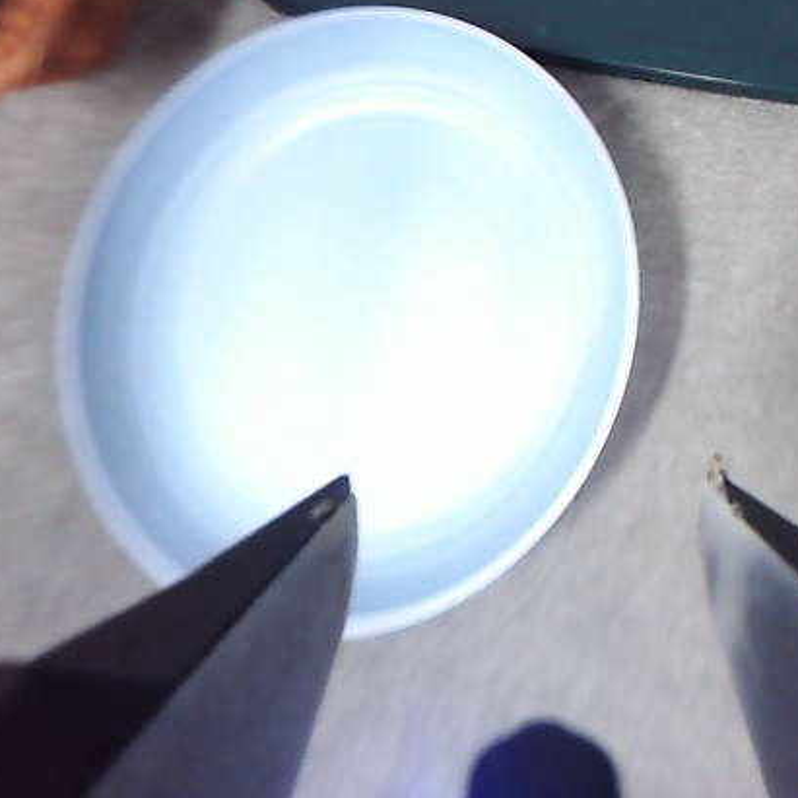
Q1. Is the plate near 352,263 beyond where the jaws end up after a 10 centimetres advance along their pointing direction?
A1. Yes.

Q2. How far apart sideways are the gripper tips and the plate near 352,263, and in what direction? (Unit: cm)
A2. left 6.2

